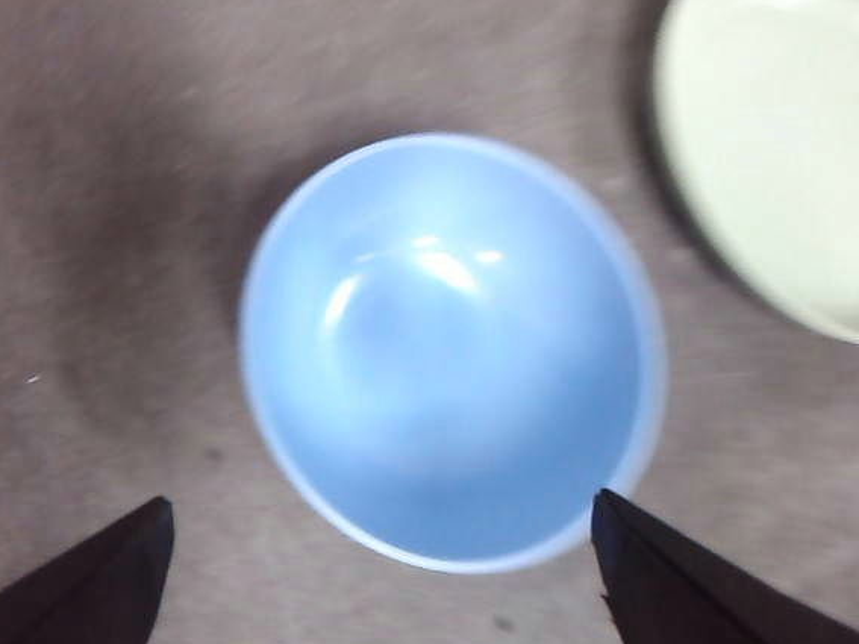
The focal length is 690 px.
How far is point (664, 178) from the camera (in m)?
0.31
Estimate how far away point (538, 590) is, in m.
0.27
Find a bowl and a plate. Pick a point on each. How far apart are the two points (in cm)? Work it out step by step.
Bowl: pixel (453, 349), depth ≈ 26.6 cm
Plate: pixel (768, 150), depth ≈ 32.6 cm
Offset in the image plane ≈ 18.0 cm
Depth offset = 32.6 − 26.6 = 6.0 cm
Total distance = √(offset in the image plane² + depth offset²) = √(18.0² + 6.0²) = 19.0 cm
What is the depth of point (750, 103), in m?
0.33
